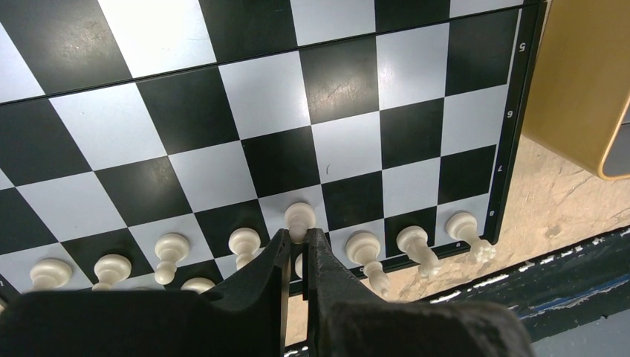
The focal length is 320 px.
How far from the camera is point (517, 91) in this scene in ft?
0.498

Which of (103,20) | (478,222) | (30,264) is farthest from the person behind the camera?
(478,222)

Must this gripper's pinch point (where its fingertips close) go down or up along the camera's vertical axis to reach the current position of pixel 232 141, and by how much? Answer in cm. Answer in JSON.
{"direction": "up", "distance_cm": 4.2}

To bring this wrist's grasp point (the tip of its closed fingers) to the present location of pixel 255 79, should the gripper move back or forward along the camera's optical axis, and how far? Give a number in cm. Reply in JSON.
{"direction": "back", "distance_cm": 2.2}

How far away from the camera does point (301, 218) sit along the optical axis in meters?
0.159

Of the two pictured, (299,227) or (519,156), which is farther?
(519,156)

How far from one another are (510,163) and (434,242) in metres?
0.062

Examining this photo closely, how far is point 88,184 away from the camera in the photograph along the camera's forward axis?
13.6 cm

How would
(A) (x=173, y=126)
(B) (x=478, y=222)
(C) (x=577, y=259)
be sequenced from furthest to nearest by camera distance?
(C) (x=577, y=259), (B) (x=478, y=222), (A) (x=173, y=126)

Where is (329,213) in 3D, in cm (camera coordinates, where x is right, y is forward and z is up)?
(0.5, 16.8, -1.7)

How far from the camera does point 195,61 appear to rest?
0.390 feet

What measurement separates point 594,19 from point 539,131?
5.5cm

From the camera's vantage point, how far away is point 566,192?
8.57 inches

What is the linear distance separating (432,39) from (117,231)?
0.166 meters

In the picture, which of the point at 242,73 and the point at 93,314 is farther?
the point at 242,73

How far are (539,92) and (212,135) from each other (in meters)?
0.162

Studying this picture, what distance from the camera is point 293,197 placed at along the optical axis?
0.521 feet

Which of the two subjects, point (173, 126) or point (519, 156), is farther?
point (519, 156)

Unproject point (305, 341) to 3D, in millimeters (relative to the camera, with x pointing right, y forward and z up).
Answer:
(-11, 250, -125)

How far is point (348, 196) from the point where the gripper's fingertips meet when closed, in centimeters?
3.3

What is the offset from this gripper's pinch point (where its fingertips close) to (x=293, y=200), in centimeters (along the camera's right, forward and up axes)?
(-0.6, 1.1, 1.6)

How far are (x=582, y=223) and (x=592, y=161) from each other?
0.129 meters

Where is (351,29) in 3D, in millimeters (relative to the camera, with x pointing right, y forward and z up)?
(12, 123, 59)

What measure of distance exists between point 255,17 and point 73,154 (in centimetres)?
9.2

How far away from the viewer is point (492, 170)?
0.572 ft

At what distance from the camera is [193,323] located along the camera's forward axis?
0.041 metres

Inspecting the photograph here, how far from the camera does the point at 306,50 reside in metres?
0.124
